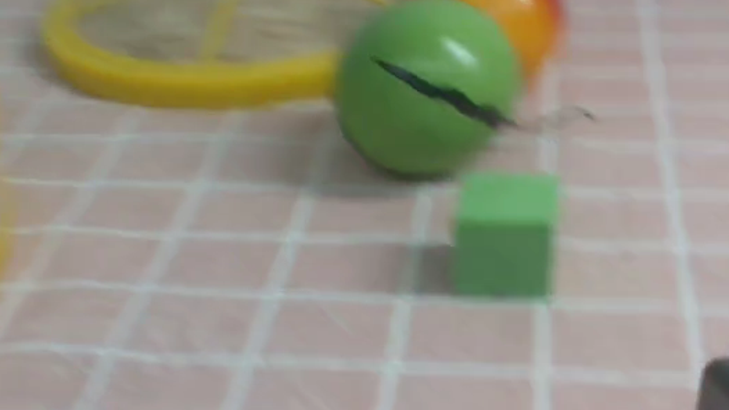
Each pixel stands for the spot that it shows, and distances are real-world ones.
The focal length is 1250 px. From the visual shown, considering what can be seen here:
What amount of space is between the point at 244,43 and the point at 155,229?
14.7cm

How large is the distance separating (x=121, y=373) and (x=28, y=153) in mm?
182

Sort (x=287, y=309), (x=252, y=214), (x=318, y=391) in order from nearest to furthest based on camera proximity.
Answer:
(x=318, y=391)
(x=287, y=309)
(x=252, y=214)

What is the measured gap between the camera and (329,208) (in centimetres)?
51.7

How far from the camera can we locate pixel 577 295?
456 millimetres

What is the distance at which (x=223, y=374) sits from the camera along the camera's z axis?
424 mm

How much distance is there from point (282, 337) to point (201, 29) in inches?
9.49

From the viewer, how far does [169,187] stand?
539mm

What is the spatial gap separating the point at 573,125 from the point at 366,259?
0.465 ft

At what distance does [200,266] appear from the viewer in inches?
19.00

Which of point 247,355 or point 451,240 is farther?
point 451,240

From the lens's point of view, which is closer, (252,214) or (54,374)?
(54,374)

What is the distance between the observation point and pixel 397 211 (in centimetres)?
51.3

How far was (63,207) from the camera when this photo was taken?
0.529m

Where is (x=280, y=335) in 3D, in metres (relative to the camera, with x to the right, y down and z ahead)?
(-0.030, 0.046, 0.443)

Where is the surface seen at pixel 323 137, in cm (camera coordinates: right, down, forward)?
(-1.9, -3.1, 57.3)

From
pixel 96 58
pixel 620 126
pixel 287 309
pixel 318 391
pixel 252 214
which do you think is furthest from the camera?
pixel 96 58

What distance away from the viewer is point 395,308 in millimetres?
454

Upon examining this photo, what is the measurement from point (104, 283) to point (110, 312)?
2.0cm

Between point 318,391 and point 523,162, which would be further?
point 523,162

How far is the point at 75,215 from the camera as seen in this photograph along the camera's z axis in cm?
52.1

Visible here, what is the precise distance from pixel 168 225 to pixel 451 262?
4.66 inches

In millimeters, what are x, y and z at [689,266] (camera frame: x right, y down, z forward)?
(118, 22, 470)
